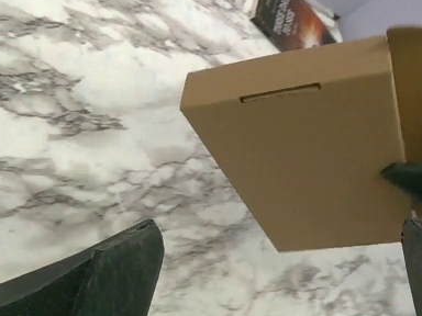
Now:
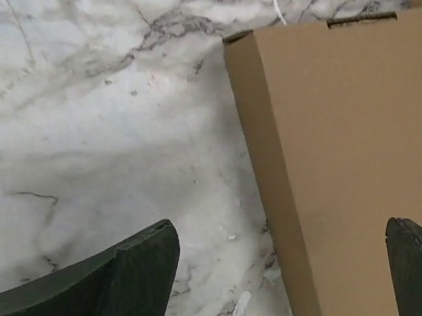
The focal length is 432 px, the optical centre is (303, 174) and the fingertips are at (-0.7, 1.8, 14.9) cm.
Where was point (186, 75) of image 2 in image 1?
[49, 226]
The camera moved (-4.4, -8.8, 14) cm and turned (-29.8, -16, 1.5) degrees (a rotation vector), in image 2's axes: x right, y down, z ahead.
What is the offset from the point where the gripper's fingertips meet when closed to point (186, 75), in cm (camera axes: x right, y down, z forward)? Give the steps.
In image 1: (49, 226)
Lens distortion: small
Corrected for the turn = (49, 226) rotated by (29.8, 16, -1.5) degrees = (180, 2)
Shift in y = 2 - 75 = -73 px
Pixels from centre = 2 - 174 = -172 px
Depth = (focal length * move down - pixels from centre * move ahead) / shift = (432 * (-8.8) - (-172) * 14) / (-73) = (-3801.6 - (-2408)) / (-73) = -1393.6 / (-73) = 19.1 cm
Right of the camera = (x - centre x) * depth / focal length = (186 - 303) * 19.1 / 432 = -5.2 cm
Down from the camera = (y - centre y) * depth / focal length = (75 - 174) * 19.1 / 432 = -4.4 cm
Offset = (right, down, depth) - fingertips = (-5.2, -4.4, 19.1) - (-0.7, 1.8, 14.9) = (-4.5, -6.2, 4.2) cm
Would closing now pinch that exact spot? no
